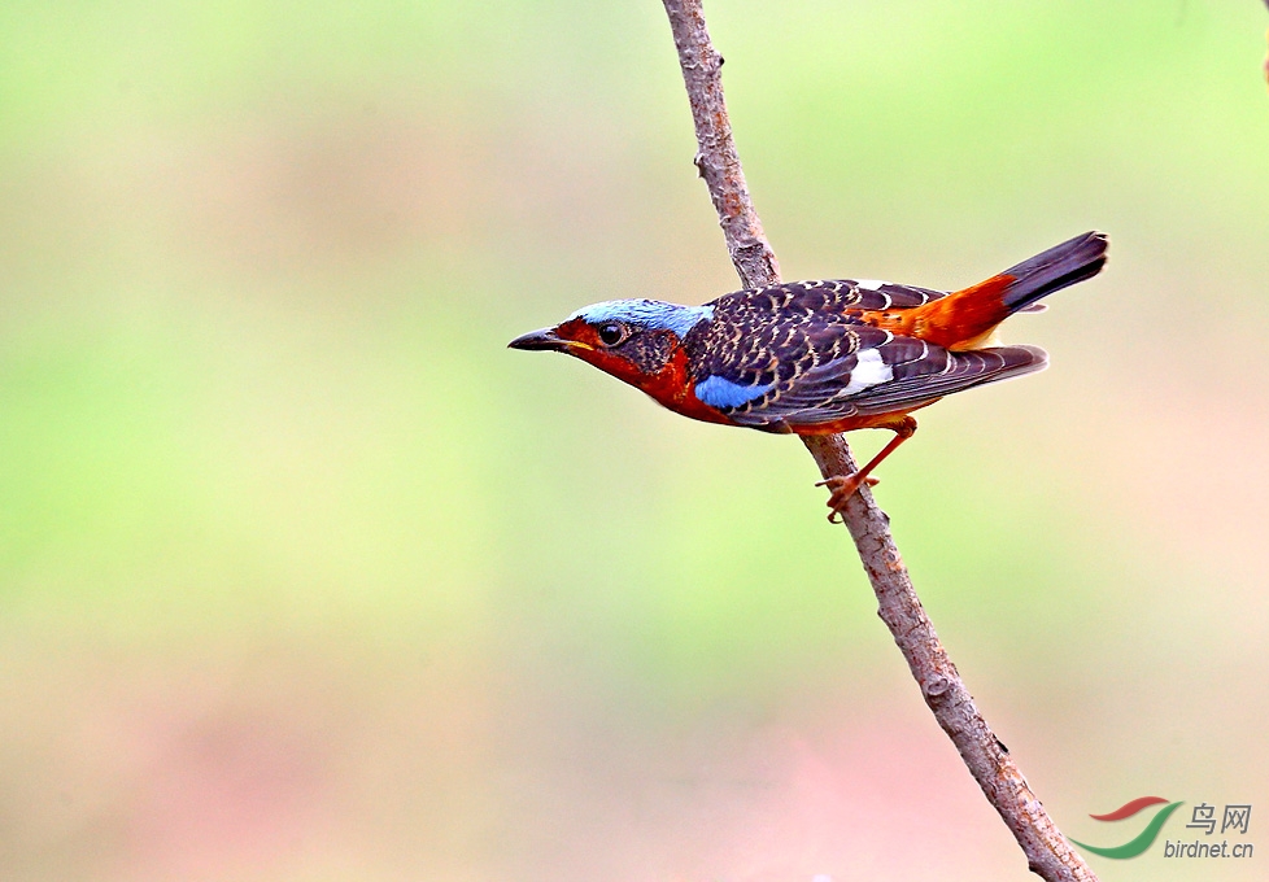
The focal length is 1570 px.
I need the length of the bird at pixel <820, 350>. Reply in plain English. Somewhere around 17.5 centimetres.
